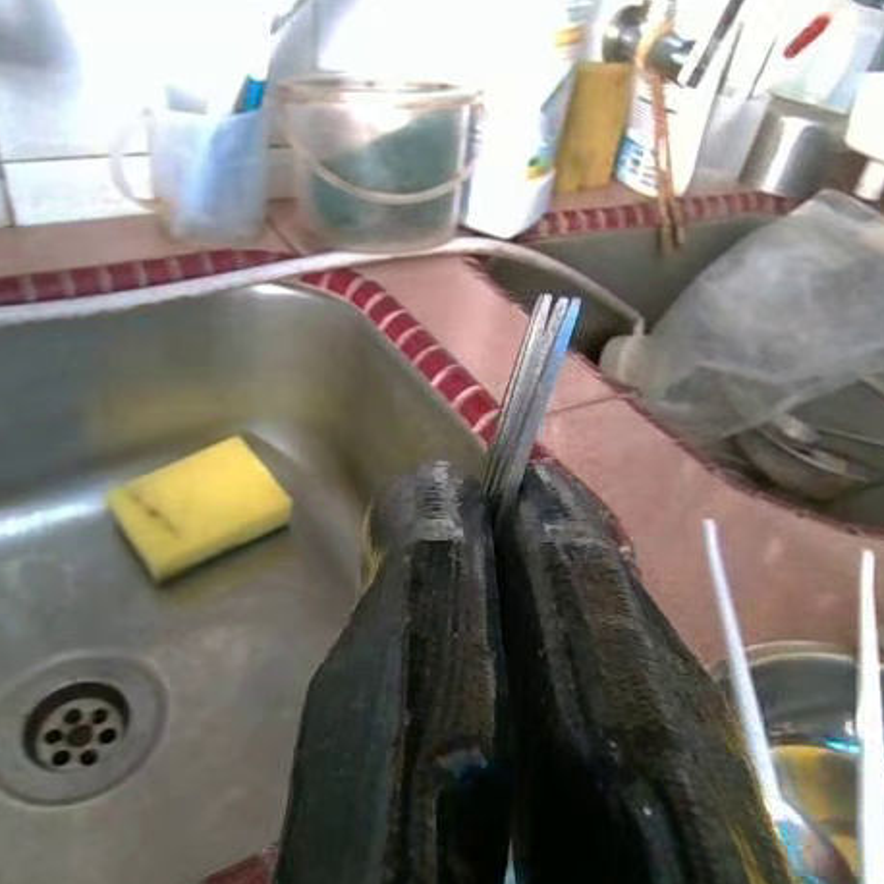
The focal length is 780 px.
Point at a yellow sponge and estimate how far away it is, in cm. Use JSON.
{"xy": [213, 500], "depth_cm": 47.6}
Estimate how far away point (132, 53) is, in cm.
43.2
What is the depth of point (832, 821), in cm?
21.1
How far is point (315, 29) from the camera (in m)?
0.477
